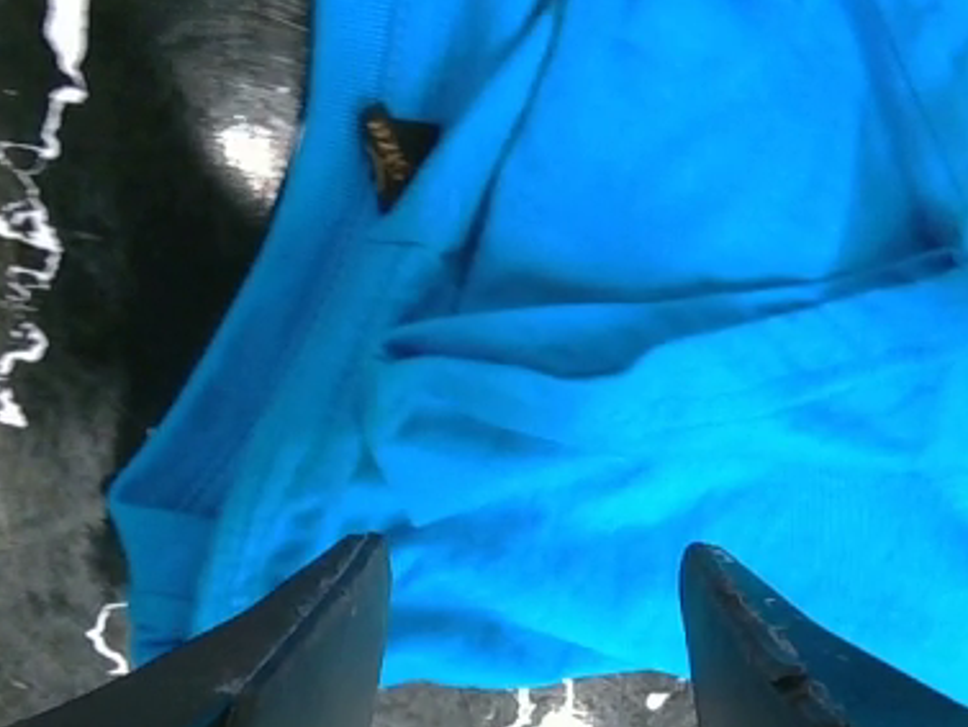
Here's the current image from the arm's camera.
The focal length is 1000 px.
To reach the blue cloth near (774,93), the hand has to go right.
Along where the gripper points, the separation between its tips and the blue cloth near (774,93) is 0.10 meters.
